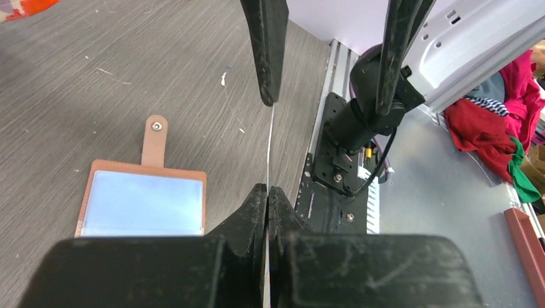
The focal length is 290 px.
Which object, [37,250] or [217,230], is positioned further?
[37,250]

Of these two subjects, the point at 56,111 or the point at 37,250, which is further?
the point at 56,111

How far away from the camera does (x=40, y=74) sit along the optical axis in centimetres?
28.5

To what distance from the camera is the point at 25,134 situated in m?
0.249

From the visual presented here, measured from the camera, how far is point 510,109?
2.249 feet

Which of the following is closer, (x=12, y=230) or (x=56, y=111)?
(x=12, y=230)

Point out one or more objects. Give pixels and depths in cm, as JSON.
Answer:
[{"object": "card holder", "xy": [144, 203], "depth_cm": 25.4}]

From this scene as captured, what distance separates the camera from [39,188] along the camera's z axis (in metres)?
0.232

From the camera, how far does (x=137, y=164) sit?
28.2 centimetres

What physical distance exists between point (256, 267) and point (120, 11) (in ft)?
1.435

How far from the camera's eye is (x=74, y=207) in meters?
0.237

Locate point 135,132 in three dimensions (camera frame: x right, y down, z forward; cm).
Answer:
(-14.4, -2.3, 30.1)

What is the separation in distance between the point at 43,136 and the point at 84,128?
3.3 cm

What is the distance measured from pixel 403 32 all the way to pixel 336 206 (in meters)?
0.285

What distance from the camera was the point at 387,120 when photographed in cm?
34.8

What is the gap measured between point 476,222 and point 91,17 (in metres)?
0.686

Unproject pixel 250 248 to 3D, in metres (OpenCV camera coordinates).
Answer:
(-0.005, 0.022, 0.066)

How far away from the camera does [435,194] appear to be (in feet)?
1.654
